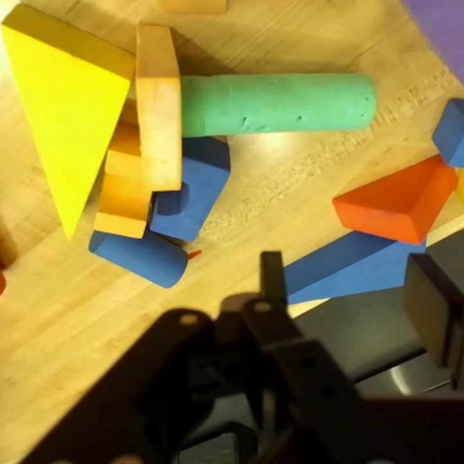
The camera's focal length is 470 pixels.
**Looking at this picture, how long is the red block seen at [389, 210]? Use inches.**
3

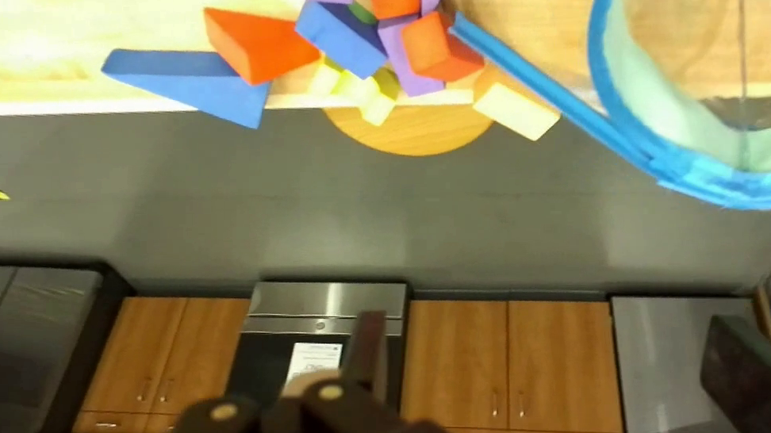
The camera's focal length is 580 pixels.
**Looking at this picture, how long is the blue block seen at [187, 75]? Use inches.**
6

